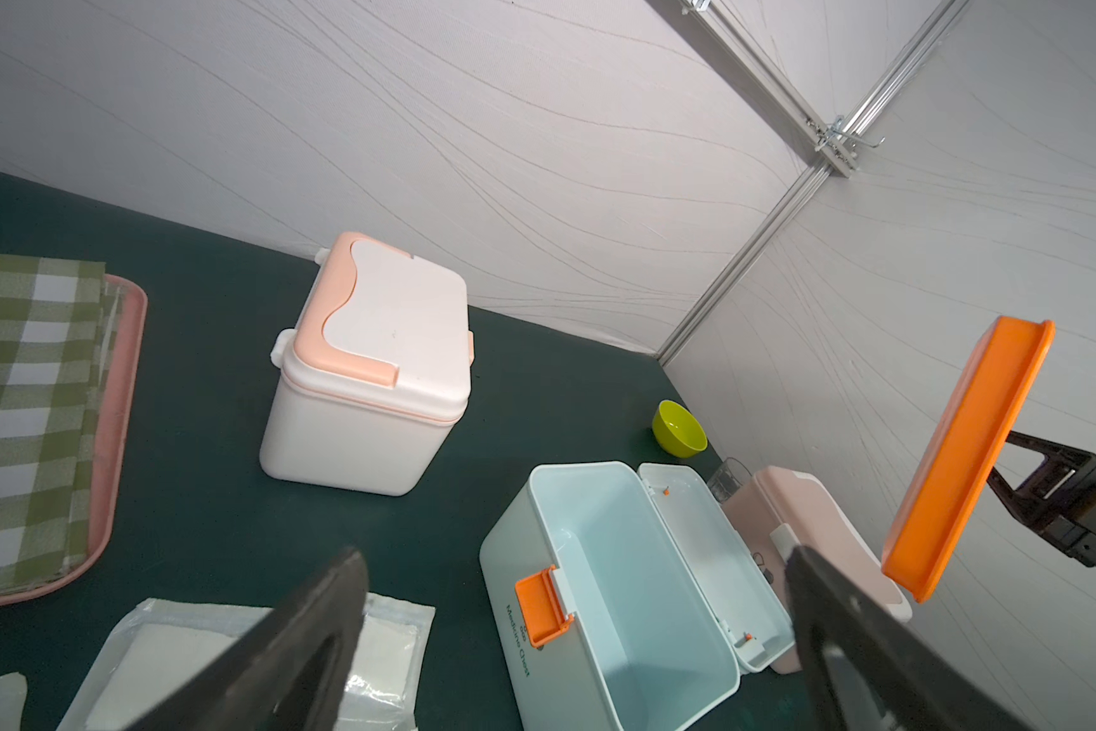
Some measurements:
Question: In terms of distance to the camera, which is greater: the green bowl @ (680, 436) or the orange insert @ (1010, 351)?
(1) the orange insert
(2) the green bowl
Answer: (2) the green bowl

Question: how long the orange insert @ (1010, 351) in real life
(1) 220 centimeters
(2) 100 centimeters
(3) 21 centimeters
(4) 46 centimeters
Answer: (3) 21 centimeters

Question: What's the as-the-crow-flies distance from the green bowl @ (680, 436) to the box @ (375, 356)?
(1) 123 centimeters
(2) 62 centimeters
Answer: (2) 62 centimeters

